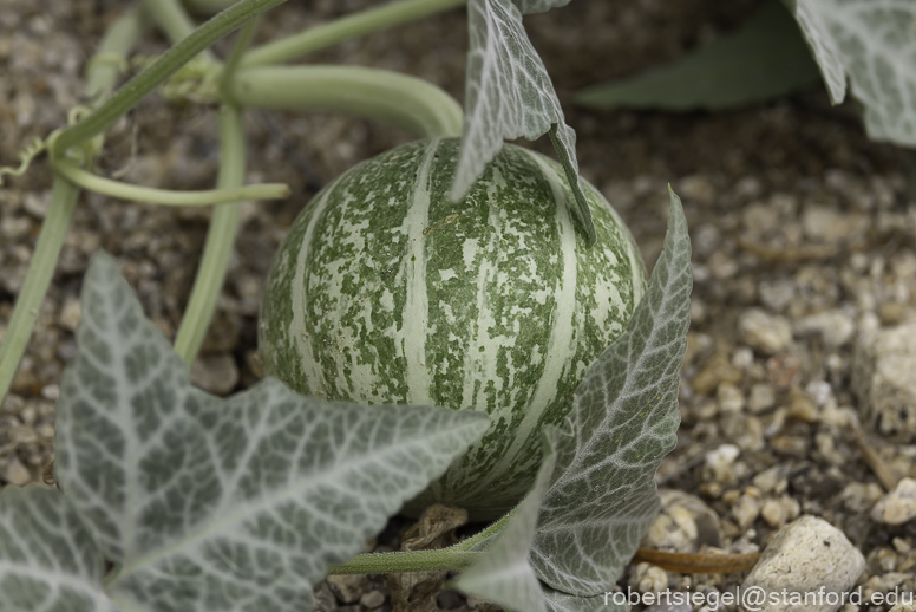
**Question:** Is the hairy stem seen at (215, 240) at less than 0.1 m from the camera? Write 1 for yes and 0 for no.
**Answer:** 0

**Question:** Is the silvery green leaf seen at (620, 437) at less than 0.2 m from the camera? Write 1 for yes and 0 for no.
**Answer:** 0

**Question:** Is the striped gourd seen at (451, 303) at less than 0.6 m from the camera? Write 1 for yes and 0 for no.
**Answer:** 1

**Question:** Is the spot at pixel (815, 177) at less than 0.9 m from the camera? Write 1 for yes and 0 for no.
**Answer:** 1

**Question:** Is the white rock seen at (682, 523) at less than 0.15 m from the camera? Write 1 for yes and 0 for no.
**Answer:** 0

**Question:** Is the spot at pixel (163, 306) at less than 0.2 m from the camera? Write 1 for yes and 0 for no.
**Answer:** 0

